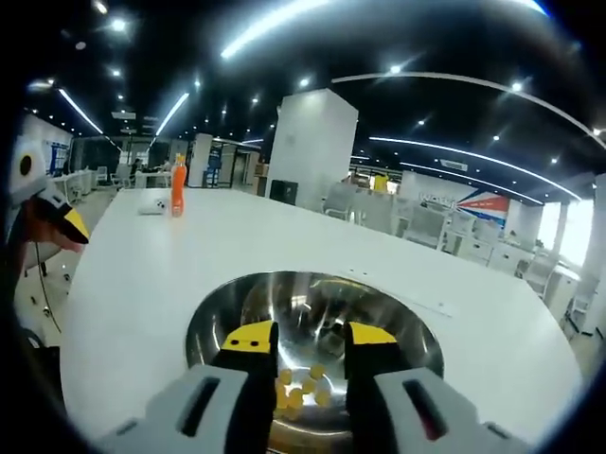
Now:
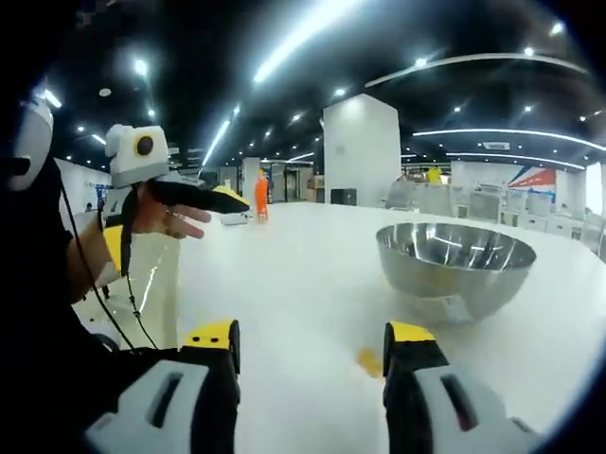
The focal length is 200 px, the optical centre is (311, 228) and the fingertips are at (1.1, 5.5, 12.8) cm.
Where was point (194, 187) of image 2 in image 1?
[56, 210]
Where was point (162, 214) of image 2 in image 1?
[47, 228]
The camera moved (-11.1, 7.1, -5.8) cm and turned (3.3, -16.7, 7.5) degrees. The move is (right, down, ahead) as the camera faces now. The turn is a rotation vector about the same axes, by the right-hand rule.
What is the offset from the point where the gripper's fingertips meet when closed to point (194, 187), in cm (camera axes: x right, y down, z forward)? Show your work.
In image 1: (56, 210)
Lens distortion: too large to triangulate
Depth ≈ 20.1 cm
Right of the camera ≈ -13.7 cm
Down from the camera ≈ -4.7 cm
From the fingertips = (right, down, depth) - fingertips = (-13.7, -4.7, 20.1) - (1.1, 5.5, 12.8) = (-14.8, -10.2, 7.3) cm
Between the fingers? no
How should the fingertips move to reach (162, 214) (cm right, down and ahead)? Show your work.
In image 1: (47, 228)
Lens distortion: too large to triangulate
Depth ≈ 21.8 cm
Right of the camera ≈ -20.5 cm
Down from the camera ≈ -1.9 cm
From the fingertips = (right, down, depth) - fingertips = (-20.5, -1.9, 21.8) - (1.1, 5.5, 12.8) = (-21.6, -7.4, 9.0) cm
Between the fingers? no
